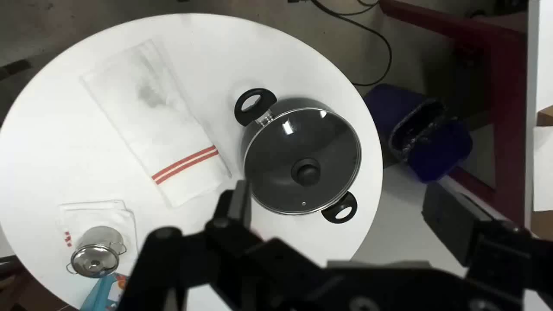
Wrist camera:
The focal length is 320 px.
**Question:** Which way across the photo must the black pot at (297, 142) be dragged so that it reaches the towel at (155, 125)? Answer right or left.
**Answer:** left

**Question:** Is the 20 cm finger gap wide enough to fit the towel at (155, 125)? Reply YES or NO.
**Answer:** YES

